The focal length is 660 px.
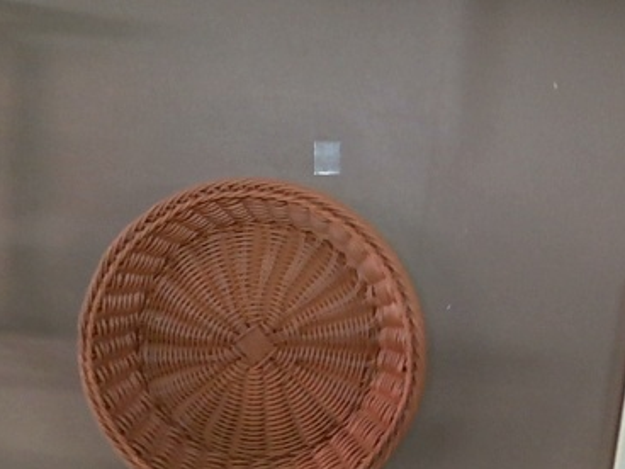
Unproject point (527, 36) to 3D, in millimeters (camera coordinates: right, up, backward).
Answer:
(195, 178, -593)

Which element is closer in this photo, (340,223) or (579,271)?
(340,223)

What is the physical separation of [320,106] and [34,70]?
0.26 meters

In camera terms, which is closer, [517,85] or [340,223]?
[340,223]

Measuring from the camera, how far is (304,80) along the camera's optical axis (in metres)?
0.61

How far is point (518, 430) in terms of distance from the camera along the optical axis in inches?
23.73

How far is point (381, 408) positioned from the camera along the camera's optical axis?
0.57 m

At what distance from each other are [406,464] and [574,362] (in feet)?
0.61

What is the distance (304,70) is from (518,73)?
194 millimetres

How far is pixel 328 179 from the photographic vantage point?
606mm

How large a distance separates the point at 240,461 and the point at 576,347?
12.98 inches

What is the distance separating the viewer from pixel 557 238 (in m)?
0.60

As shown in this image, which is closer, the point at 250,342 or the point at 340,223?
the point at 340,223

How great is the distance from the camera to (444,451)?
60.7 cm

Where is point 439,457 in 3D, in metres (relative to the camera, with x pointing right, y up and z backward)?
(0.120, -0.212, -0.608)

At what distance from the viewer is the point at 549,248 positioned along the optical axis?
0.60 m

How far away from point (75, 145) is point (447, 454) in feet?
1.48

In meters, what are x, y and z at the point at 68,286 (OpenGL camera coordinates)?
(-0.226, -0.049, -0.623)

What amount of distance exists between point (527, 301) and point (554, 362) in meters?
0.06

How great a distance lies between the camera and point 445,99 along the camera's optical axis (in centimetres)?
59.9

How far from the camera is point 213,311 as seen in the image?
0.60 meters
